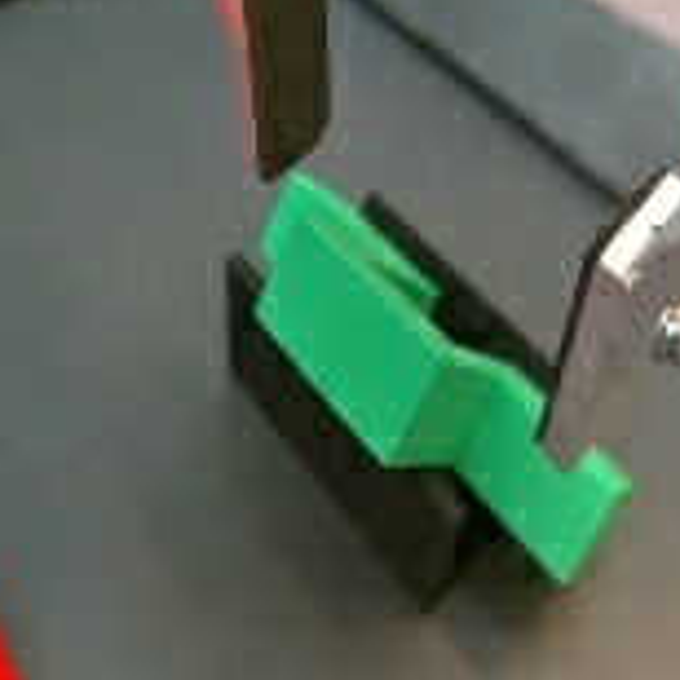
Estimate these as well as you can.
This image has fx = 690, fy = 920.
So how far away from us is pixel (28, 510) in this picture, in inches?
10.4 in.
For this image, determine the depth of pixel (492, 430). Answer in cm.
24.1 cm.
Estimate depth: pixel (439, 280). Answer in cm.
30.5 cm.
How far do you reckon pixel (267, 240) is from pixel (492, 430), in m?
0.115 m.
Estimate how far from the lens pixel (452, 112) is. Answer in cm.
44.0 cm.
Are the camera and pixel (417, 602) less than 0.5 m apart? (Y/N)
Y.
